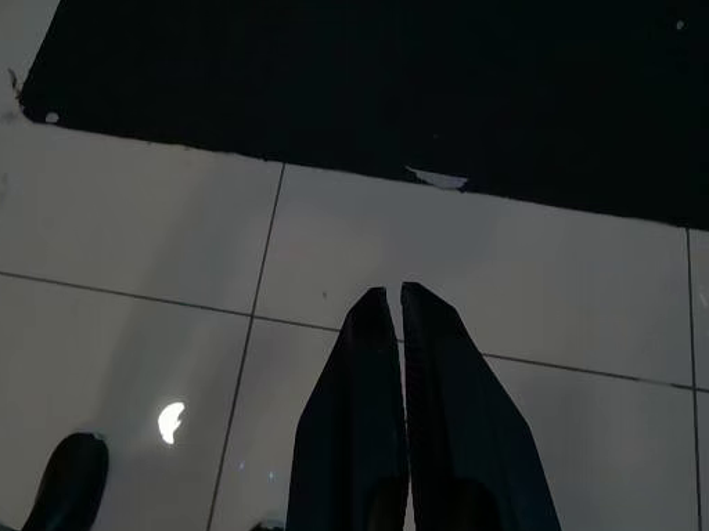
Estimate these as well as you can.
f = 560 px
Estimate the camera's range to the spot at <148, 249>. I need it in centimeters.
73.3 cm
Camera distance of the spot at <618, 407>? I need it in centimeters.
71.1 cm
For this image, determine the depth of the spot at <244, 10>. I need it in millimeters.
838 mm
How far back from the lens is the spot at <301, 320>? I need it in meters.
0.720 m
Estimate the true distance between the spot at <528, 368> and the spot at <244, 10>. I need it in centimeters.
66.4 cm
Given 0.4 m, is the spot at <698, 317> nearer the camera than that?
No
